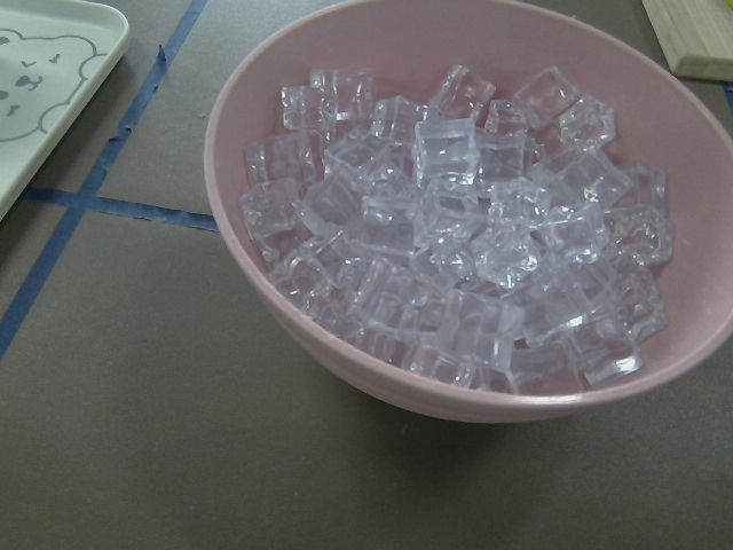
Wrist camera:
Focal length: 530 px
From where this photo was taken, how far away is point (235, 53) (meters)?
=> about 0.366 meters
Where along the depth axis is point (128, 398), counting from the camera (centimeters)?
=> about 23.1 centimeters
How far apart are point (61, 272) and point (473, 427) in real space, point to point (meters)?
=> about 0.211 meters
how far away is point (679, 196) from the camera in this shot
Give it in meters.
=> about 0.223 meters
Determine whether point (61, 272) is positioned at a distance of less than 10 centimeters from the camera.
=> nope
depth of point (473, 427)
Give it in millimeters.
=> about 236 millimeters
